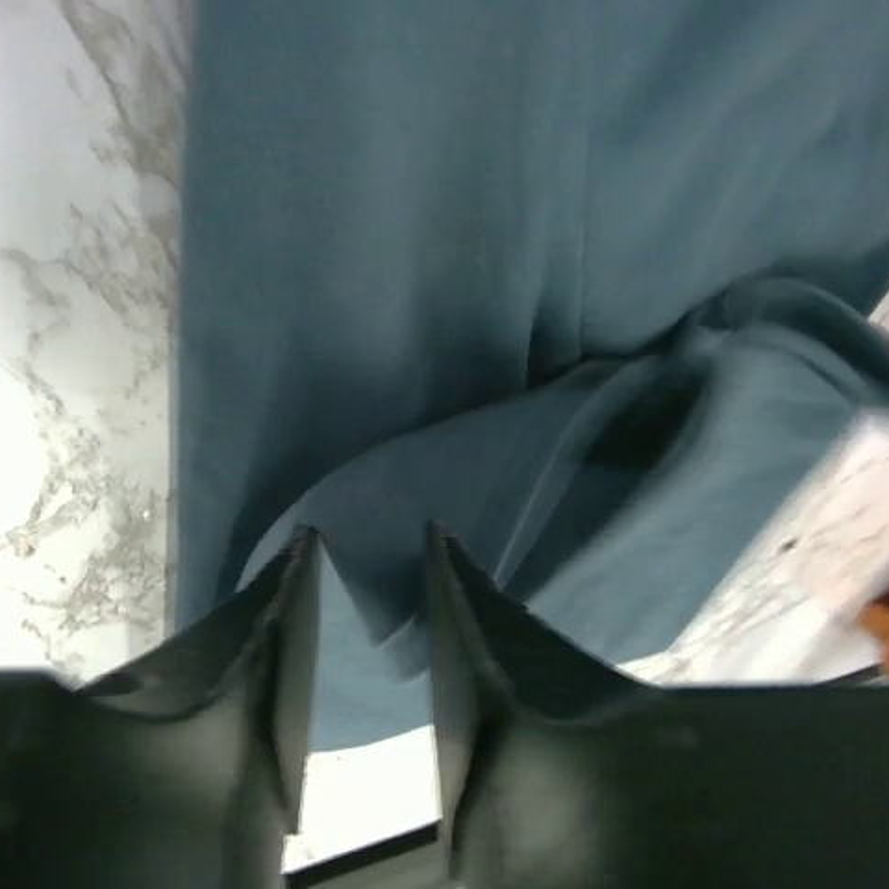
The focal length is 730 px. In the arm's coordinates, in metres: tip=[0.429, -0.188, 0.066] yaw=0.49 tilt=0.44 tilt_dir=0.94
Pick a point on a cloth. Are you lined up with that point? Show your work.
Cloth: at (538, 267)
Spot straight below the gripper: (296, 411)
Gap right in the picture ≈ 0.065 m
Gap up in the picture ≈ 0.028 m
Picture right, in the arm's axes = (cos(yaw), sin(yaw)) = (cos(0.49), sin(0.49)) = (0.882, 0.471)
Picture up, in the arm's axes = (-sin(yaw), cos(yaw)) = (-0.471, 0.882)
Move = gap right · picture right + gap up · picture up = 0.065 · (0.882, 0.471) + 0.028 · (-0.471, 0.882) = (0.044, 0.055) m
Goal = tip + move = (0.429, -0.188) + (0.044, 0.055) = (0.473, -0.133) m
Distance to move = √(0.044² + 0.055²) = 0.070 m
Lined up (within 0.02 m)? 0.070 ≥ 0.02, so no
